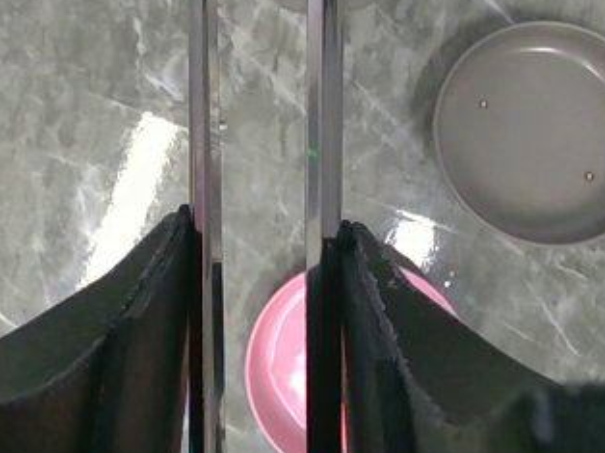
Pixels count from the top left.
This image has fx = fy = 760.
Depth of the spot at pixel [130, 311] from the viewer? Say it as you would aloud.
ten centimetres
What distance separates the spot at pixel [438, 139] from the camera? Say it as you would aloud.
thirty-eight centimetres
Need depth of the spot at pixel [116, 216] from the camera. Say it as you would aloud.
thirty-nine centimetres
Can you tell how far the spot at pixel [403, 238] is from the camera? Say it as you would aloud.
forty centimetres
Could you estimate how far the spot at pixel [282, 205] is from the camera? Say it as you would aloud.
thirty-nine centimetres
